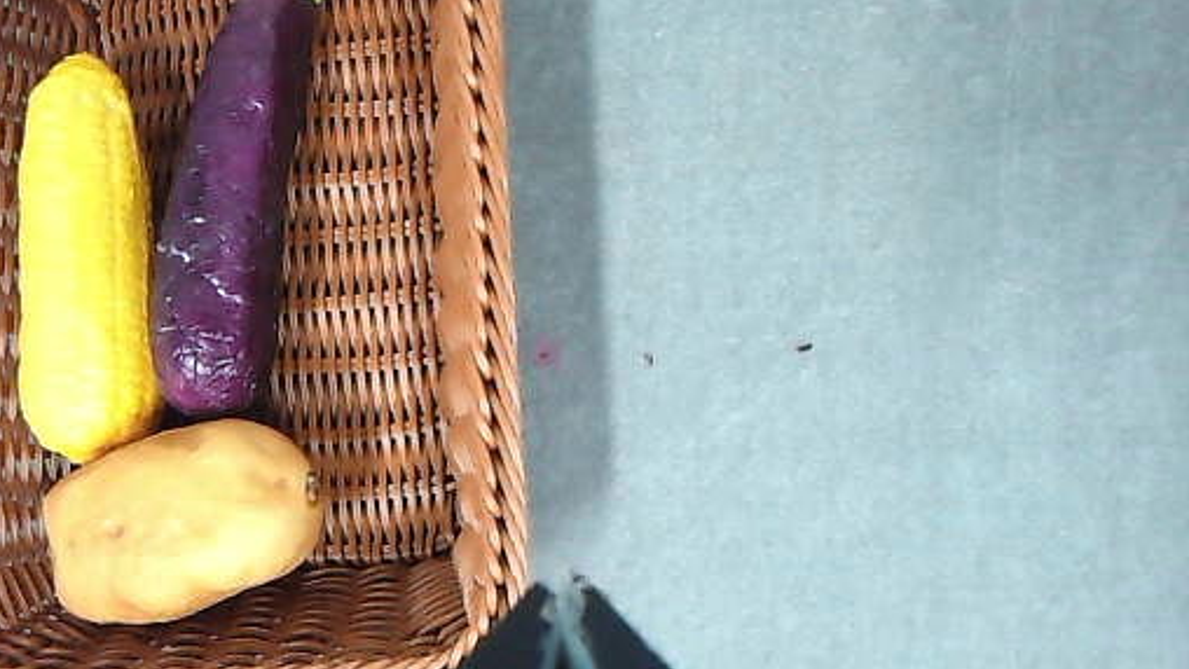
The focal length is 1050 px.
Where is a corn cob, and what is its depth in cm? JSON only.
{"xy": [80, 281], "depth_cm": 32.6}
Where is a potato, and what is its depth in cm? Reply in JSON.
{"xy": [183, 522], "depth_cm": 31.6}
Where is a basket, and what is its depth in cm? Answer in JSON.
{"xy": [471, 316], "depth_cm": 30.0}
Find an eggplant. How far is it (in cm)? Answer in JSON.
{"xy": [237, 190], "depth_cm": 32.8}
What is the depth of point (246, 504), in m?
0.315
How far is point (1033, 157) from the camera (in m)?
0.355
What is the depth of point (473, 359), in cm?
29.7
